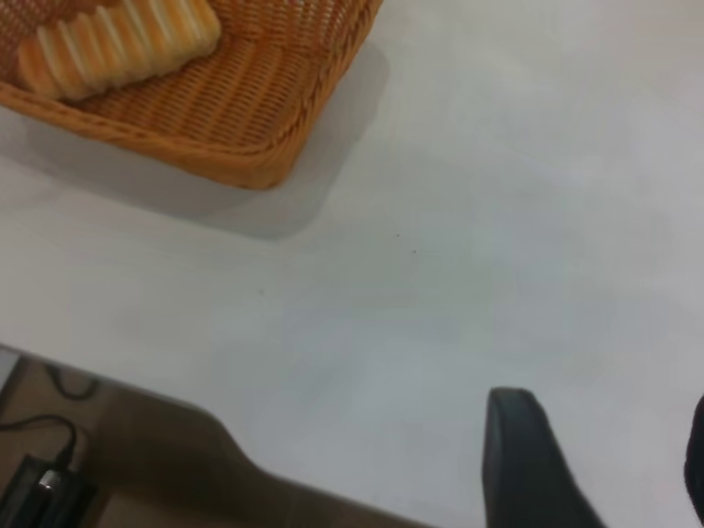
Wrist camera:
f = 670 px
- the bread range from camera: 46.5 centimetres
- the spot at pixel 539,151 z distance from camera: 50.3 centimetres
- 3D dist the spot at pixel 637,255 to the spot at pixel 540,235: 6.6 centimetres
